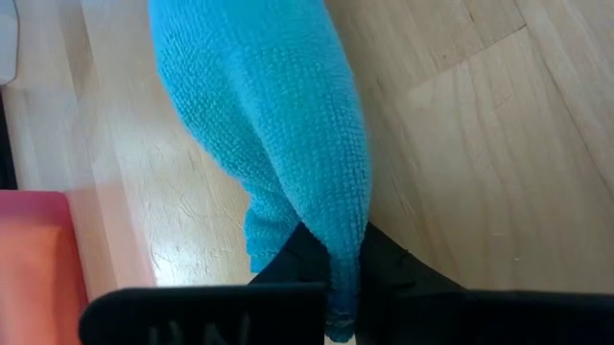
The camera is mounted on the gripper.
deeper object, the point at (304, 177) vs the point at (28, 155): The point at (28, 155).
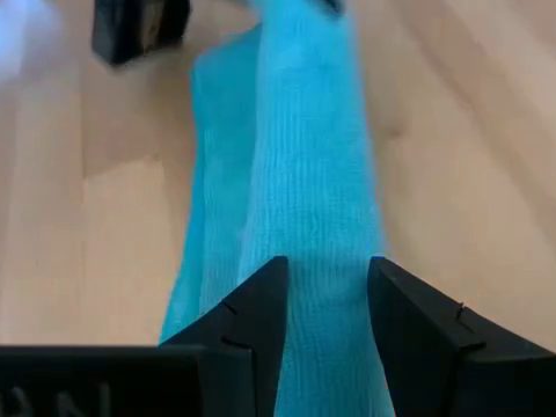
deeper object, the point at (525, 317) vs the point at (226, 67): The point at (226, 67).
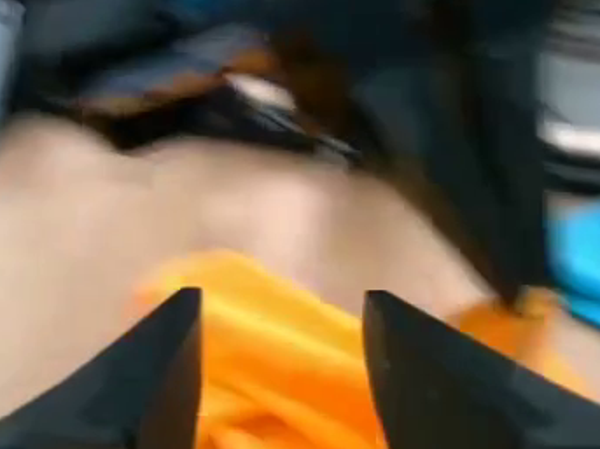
deeper object, the point at (282, 133) vs the point at (506, 107): The point at (282, 133).
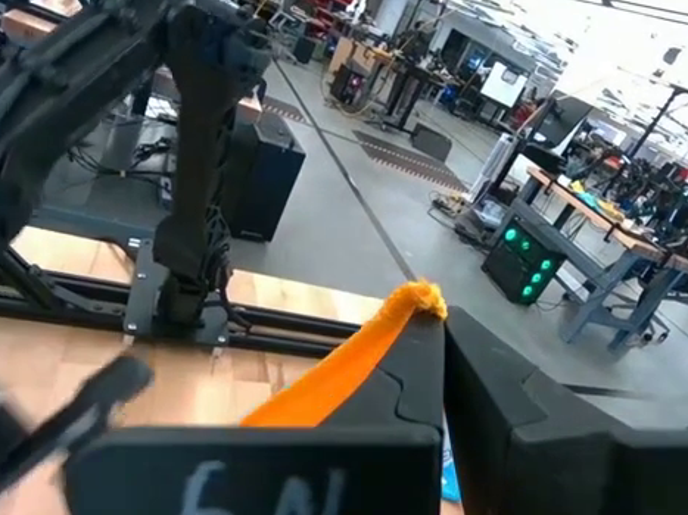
deeper object, the point at (528, 55) vs the point at (25, 431): The point at (528, 55).
